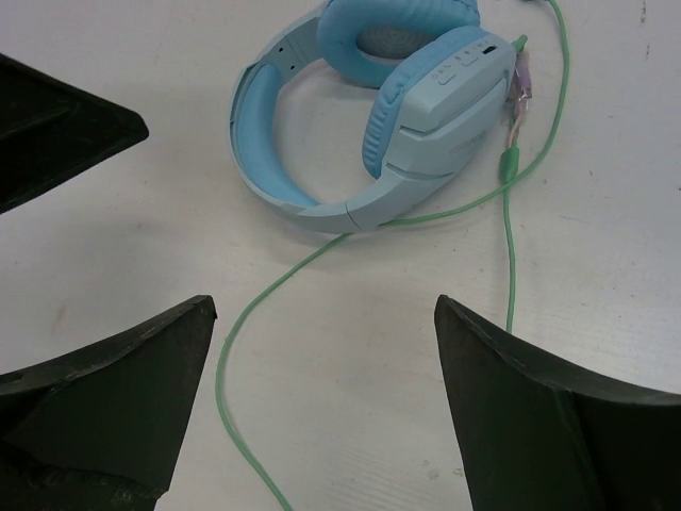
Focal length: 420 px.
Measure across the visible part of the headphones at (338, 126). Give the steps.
True size ~ 19.4 cm
Opposite edges: (254, 192), (479, 19)
Apparent size = sqrt((479 - 254)**2 + (192 - 19)**2) = 284 px
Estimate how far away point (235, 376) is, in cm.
31.4
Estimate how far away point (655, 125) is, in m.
0.289
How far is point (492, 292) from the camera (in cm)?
28.4
